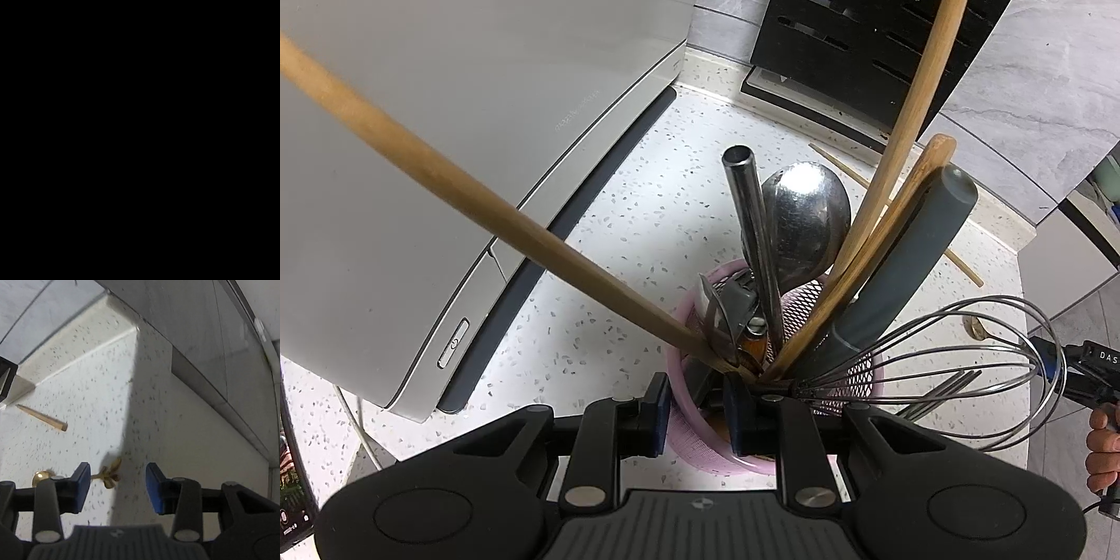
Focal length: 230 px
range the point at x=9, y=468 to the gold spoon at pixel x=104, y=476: 0.235 m.
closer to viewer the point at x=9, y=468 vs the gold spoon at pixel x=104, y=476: The gold spoon at pixel x=104, y=476.
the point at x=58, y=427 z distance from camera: 0.238 m.
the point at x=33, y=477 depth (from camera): 0.235 m.
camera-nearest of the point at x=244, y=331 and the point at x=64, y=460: The point at x=64, y=460.
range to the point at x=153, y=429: 0.199 m.
